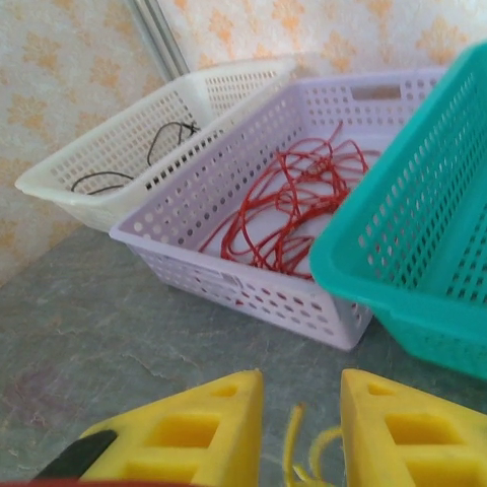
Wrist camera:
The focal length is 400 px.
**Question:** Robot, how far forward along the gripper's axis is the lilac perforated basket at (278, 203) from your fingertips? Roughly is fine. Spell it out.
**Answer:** three hundred fifty-seven millimetres

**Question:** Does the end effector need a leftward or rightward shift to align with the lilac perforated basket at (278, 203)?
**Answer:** left

